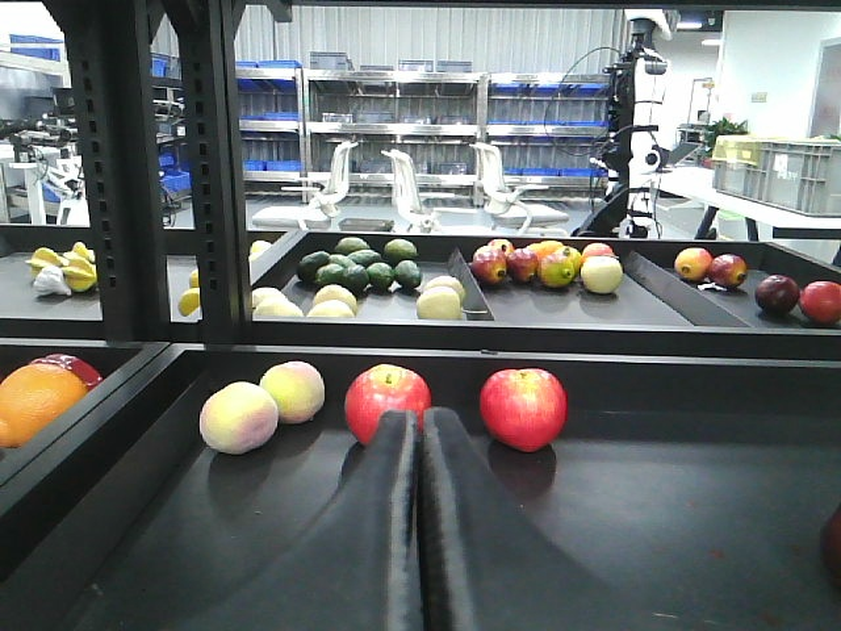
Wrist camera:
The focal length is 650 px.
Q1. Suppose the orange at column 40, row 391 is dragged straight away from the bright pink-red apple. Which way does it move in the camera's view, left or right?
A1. left

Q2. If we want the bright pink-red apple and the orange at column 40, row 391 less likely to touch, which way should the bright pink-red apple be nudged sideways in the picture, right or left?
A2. right

